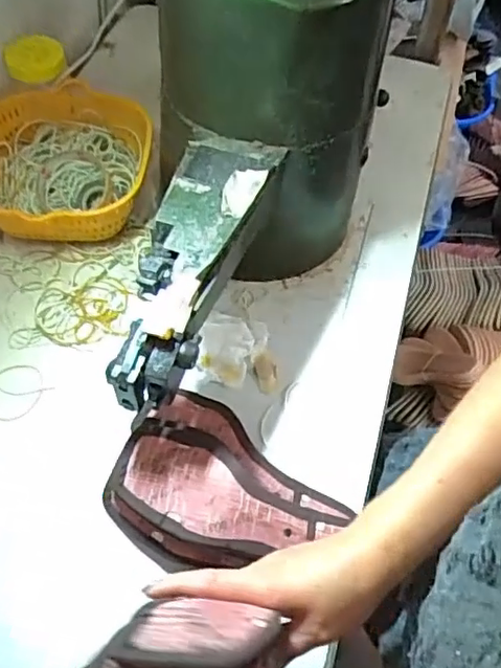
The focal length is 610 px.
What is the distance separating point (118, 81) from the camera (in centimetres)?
97.7

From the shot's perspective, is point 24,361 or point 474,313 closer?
point 24,361

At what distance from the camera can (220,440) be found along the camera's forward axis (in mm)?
555

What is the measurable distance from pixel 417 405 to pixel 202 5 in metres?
0.870

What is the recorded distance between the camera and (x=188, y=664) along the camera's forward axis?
0.284 meters

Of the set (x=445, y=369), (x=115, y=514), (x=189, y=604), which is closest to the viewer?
(x=189, y=604)

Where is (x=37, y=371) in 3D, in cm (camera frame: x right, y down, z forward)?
(-22.1, 3.9, 62.8)

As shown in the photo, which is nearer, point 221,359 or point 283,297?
point 221,359

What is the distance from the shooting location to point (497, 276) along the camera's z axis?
1.335m

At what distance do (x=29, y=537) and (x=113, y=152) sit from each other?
44.3cm

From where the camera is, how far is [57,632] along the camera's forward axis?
502mm

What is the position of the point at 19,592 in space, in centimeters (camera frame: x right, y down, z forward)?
(-20.1, 22.4, 52.2)

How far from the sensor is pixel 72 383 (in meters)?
0.618

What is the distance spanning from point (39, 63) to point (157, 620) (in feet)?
2.205

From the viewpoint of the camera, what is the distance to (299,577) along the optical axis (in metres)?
0.388

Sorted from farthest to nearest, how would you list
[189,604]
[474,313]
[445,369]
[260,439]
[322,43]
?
[474,313], [445,369], [260,439], [322,43], [189,604]

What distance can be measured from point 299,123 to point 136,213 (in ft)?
0.904

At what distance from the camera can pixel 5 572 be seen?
53.2cm

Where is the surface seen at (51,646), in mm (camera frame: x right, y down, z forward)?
(-163, 257, 494)

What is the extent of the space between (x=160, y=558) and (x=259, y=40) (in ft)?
1.429

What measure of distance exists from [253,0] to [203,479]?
0.374m

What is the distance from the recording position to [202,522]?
0.485 meters
